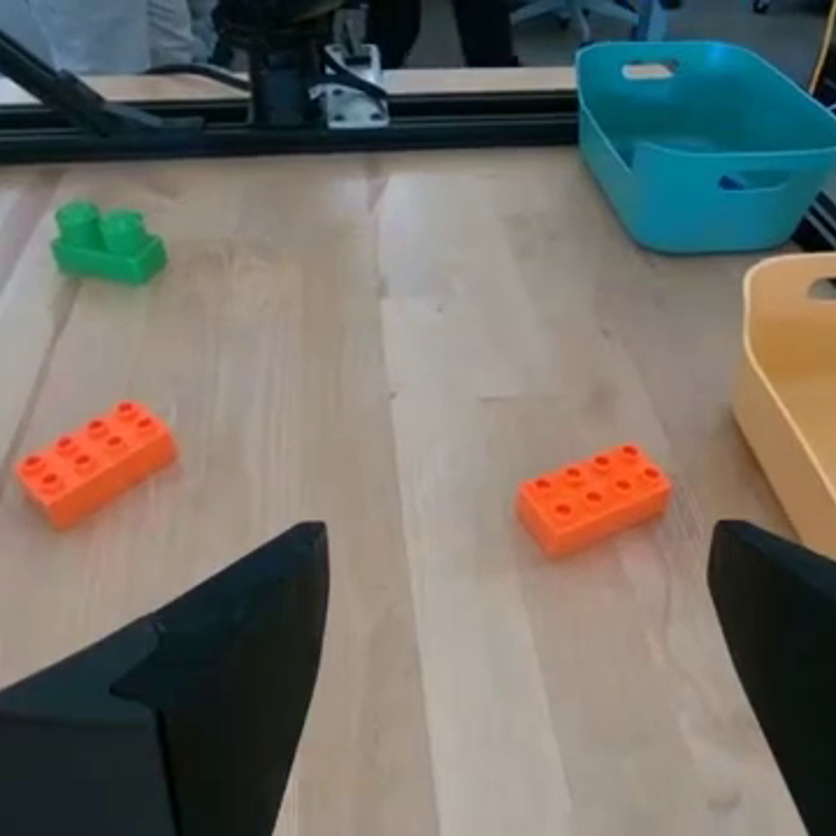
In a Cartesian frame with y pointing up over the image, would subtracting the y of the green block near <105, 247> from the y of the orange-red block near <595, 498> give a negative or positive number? negative
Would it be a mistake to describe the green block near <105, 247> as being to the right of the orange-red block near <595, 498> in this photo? yes
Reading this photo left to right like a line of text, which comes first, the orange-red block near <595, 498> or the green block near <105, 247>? the green block
